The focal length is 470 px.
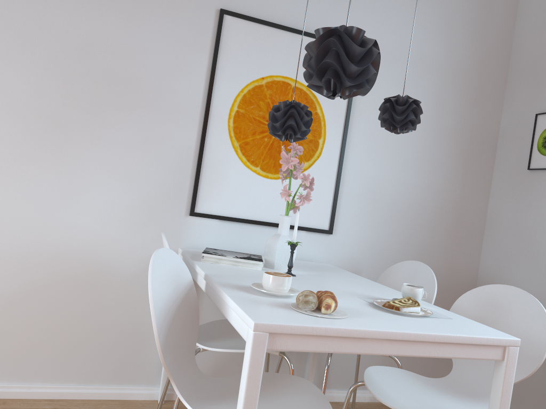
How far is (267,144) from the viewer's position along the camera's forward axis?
2.48 meters

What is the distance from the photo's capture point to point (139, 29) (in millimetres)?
2269

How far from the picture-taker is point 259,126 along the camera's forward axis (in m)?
2.46

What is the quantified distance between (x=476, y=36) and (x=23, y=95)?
8.36ft

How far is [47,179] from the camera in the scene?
2176 mm

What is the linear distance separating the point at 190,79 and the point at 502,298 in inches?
67.6

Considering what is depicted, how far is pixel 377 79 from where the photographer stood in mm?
2673

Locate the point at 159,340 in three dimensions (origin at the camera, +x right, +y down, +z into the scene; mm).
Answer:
(-265, 379, 1265)

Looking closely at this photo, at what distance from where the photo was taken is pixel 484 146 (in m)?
2.92

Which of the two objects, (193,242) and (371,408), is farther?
(371,408)

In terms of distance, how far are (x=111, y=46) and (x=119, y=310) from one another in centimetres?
127

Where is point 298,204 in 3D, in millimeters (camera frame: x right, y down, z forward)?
(173, 22, 2075)

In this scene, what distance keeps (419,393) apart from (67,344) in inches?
62.0

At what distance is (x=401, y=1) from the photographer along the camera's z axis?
8.84ft

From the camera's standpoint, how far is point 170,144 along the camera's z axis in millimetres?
2339

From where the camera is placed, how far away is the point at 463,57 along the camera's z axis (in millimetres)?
2842

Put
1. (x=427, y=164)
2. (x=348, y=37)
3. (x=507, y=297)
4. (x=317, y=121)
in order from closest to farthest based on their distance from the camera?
(x=348, y=37) < (x=507, y=297) < (x=317, y=121) < (x=427, y=164)

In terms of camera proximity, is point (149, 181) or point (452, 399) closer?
point (452, 399)

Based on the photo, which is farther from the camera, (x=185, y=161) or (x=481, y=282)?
(x=481, y=282)

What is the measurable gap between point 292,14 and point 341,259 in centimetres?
136

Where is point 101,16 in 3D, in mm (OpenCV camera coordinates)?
(-737, -858, 2214)

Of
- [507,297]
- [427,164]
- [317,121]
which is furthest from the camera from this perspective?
[427,164]

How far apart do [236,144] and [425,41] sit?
4.28ft
